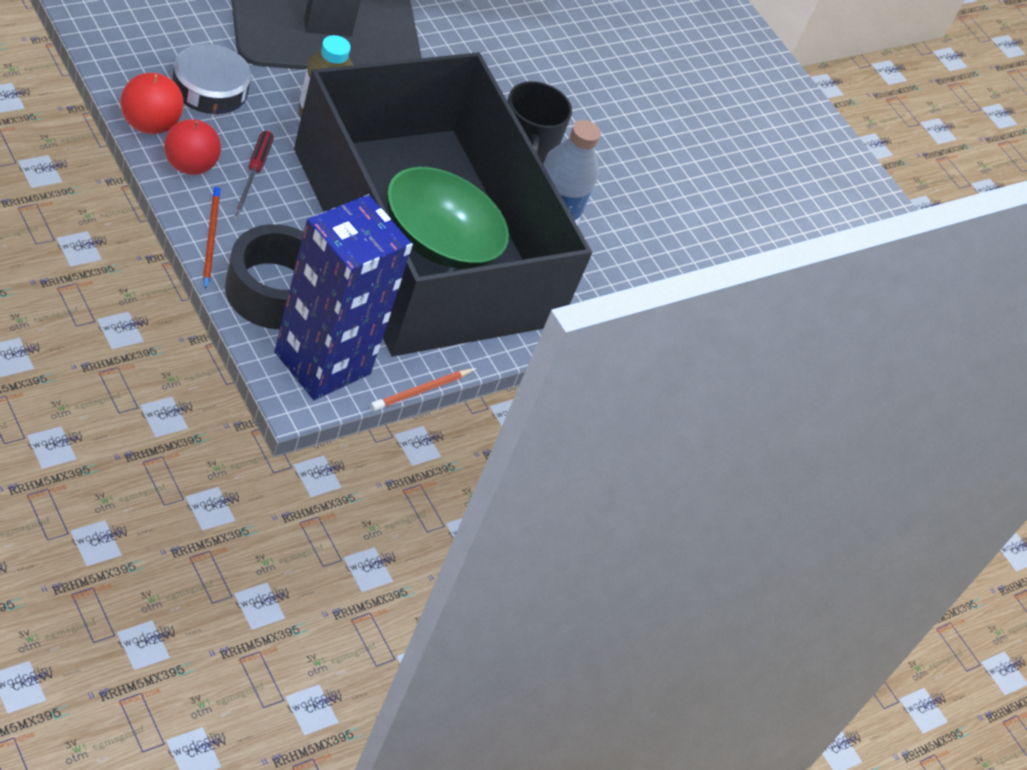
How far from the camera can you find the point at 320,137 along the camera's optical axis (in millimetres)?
1877

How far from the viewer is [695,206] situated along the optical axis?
6.785 ft

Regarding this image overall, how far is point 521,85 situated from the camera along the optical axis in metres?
1.981

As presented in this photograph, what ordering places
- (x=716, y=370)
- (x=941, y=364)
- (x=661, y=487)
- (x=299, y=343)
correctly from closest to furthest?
(x=716, y=370)
(x=661, y=487)
(x=941, y=364)
(x=299, y=343)

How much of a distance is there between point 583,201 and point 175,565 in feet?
3.411

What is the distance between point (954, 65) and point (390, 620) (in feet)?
6.573

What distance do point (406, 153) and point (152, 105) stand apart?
0.293 m

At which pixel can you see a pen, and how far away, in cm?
(211, 236), 183.6 cm

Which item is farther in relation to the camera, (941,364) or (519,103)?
(519,103)

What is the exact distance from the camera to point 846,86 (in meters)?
3.742

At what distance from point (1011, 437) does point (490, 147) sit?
0.646 metres

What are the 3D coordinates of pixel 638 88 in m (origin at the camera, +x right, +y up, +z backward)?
(0.155, 0.367, -2.173)

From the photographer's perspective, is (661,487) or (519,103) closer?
(661,487)

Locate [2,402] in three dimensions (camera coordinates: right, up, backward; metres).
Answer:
(-0.787, -0.027, -2.709)

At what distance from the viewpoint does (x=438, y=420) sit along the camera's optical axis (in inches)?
114.47

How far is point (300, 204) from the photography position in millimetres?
1907

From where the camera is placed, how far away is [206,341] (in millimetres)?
2883

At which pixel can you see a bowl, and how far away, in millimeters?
(446, 218), 1933 millimeters

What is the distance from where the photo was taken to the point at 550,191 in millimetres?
1852
